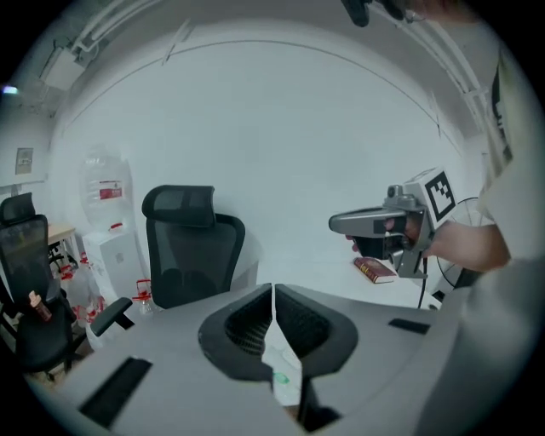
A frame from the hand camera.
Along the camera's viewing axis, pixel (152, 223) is 51.7 cm out.
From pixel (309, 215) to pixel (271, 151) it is 38.2 cm.
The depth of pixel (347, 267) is 66.5 cm.
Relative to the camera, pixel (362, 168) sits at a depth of 61.8 cm.
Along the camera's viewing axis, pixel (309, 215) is 66.0 cm out.
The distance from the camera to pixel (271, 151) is 58.8 cm.
